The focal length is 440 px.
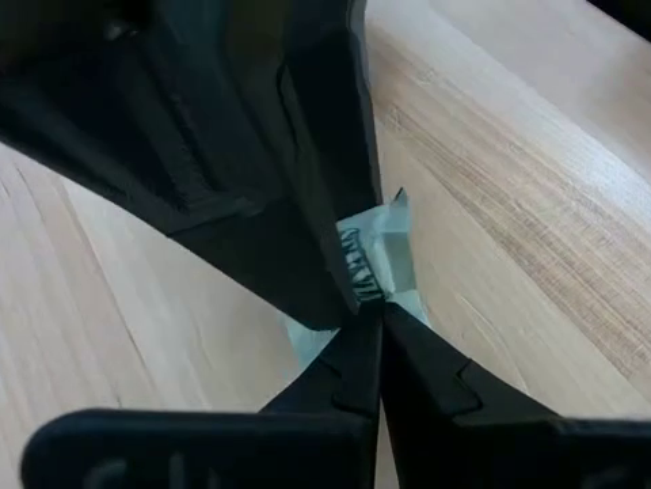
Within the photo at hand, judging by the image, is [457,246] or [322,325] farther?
[457,246]

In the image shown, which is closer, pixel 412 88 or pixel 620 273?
pixel 620 273

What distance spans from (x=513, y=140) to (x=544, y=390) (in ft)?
0.23

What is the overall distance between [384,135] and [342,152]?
0.03 meters

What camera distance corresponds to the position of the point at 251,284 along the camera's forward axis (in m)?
0.08

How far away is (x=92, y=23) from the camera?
0.05 metres

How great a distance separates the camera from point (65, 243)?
121 mm

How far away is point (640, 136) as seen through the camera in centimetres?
12.6

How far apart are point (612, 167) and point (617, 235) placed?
0.02m

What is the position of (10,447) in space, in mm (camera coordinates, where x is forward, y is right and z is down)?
(99, -72, 47)

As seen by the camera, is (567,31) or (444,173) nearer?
(444,173)

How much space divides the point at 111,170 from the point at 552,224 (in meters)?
0.11

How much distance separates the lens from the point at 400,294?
0.10 meters

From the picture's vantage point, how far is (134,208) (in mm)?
66

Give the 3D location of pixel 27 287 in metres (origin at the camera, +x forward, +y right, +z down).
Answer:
(0.115, -0.079, 0.011)

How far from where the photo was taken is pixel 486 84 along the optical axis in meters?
0.14

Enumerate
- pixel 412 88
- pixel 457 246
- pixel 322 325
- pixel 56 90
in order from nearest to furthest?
pixel 56 90 → pixel 322 325 → pixel 457 246 → pixel 412 88

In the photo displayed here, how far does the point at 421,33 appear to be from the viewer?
149 millimetres

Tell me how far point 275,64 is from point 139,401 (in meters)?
0.08

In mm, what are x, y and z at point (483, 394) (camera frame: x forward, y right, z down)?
(62, 23, 21)

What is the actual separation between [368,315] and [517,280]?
42 millimetres

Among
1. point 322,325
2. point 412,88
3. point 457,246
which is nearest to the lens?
point 322,325

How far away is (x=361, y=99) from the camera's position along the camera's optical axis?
9.9 cm
